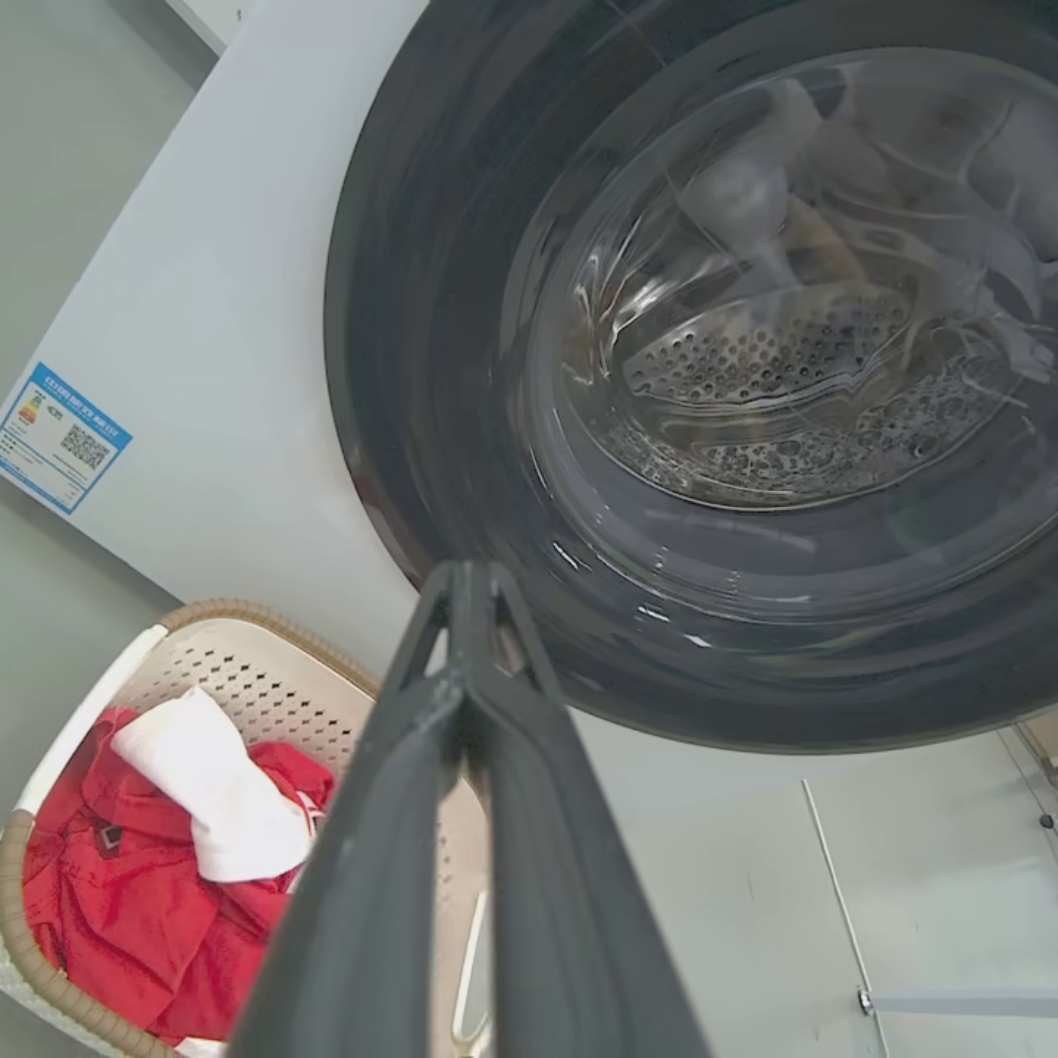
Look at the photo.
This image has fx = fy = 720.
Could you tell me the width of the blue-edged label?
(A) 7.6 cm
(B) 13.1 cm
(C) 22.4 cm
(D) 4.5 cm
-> A
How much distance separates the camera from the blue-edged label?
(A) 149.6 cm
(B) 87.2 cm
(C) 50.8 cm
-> C
